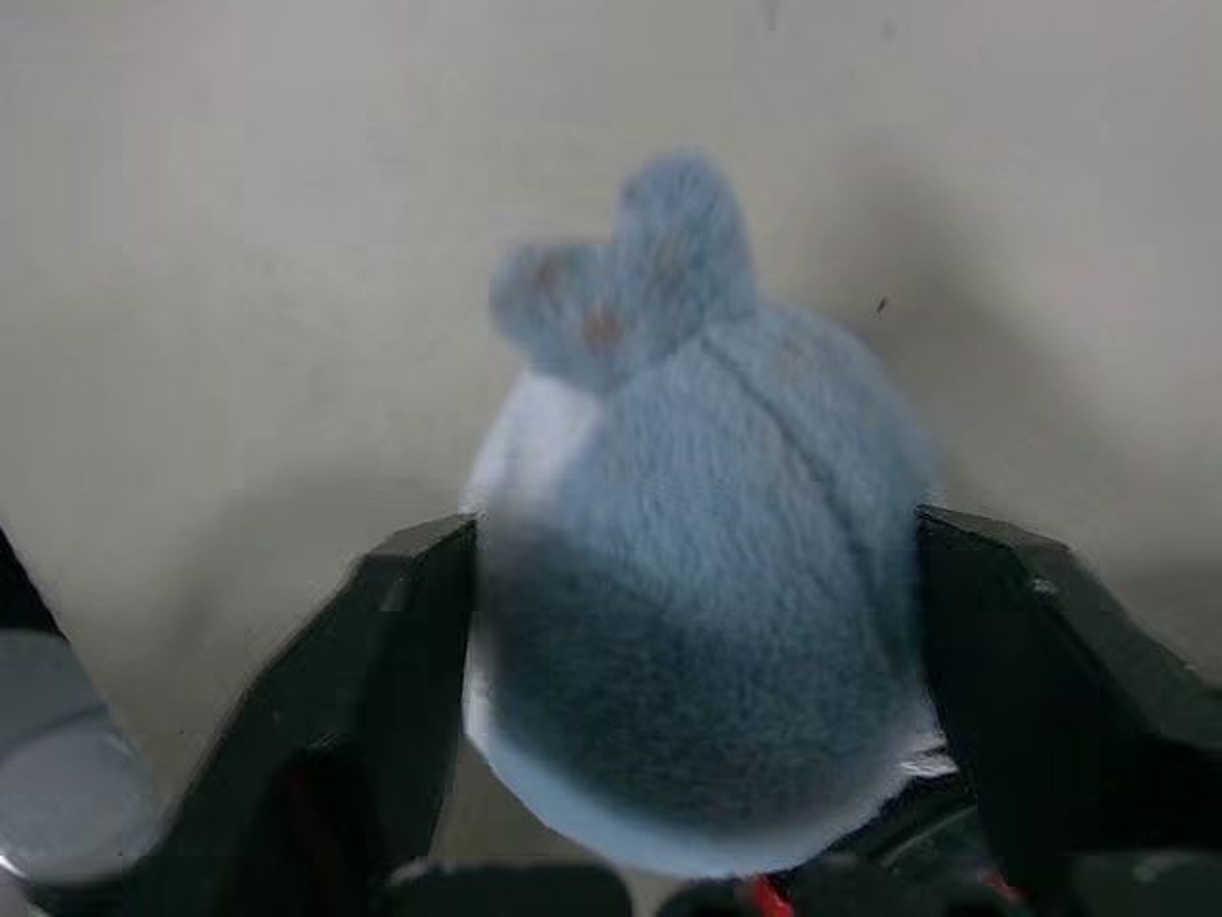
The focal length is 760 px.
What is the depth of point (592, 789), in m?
0.088
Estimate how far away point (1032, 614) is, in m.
0.071
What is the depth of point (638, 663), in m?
0.084
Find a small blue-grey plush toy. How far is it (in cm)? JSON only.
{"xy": [697, 575], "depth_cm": 8.3}
